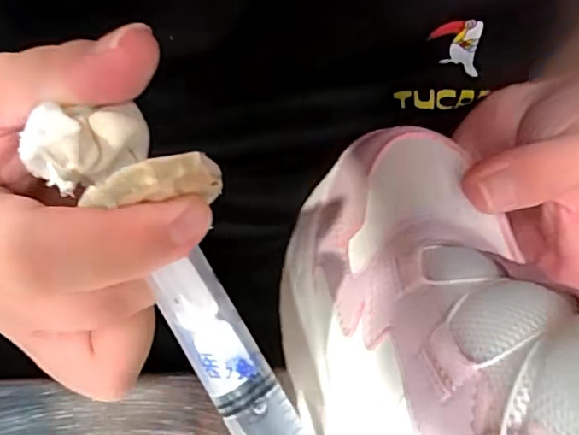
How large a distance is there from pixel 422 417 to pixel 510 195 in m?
0.10

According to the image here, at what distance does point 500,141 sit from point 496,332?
15.9cm

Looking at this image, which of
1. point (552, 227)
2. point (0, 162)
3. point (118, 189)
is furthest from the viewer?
point (552, 227)

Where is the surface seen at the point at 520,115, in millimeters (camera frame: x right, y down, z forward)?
(103, -45, 256)

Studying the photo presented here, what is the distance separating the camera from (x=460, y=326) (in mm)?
127

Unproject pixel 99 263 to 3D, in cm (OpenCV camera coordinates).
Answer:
(-4.2, 1.0, 12.1)

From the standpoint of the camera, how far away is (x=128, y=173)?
4.81 inches

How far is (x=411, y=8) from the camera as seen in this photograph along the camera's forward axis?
24.3 cm

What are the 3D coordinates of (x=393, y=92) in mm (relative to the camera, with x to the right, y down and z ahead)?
(49, -59, 270)

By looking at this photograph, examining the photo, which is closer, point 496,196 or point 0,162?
point 0,162

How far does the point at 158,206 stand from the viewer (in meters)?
0.13

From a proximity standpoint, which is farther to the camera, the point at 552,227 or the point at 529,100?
the point at 529,100

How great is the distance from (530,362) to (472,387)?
0.043 feet

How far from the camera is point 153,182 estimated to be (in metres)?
0.12

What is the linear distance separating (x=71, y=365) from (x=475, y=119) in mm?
209

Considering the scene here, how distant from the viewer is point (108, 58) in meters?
0.13

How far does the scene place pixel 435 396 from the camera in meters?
0.12

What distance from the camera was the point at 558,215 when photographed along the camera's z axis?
0.23 meters

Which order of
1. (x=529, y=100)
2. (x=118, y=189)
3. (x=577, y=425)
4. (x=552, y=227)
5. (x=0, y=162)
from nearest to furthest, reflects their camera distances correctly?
(x=577, y=425), (x=118, y=189), (x=0, y=162), (x=552, y=227), (x=529, y=100)

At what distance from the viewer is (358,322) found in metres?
0.16
